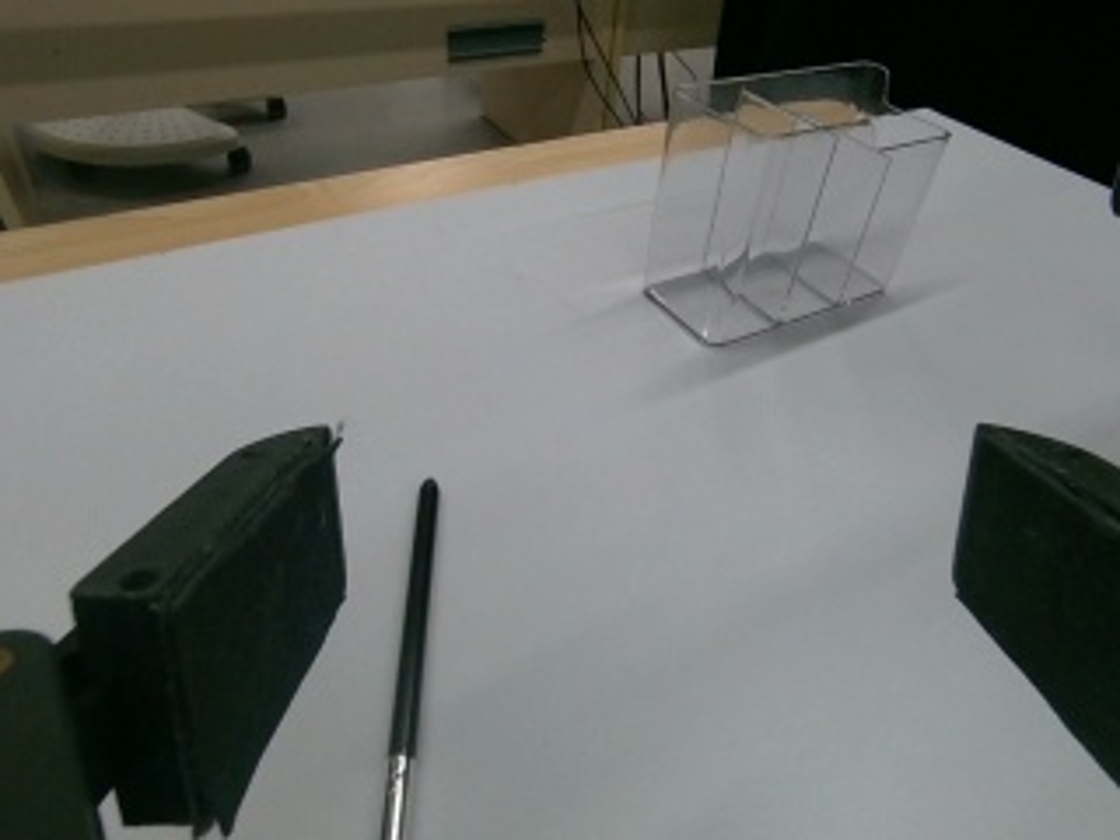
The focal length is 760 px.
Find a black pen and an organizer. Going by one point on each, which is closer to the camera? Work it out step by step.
Black pen: at (418, 589), depth ≈ 23.5 cm
Organizer: at (799, 166), depth ≈ 30.3 cm
Comparison: 23.5 < 30.3
Closer: black pen
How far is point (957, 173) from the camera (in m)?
0.543
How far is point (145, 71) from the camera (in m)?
1.219
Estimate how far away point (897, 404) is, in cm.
33.1
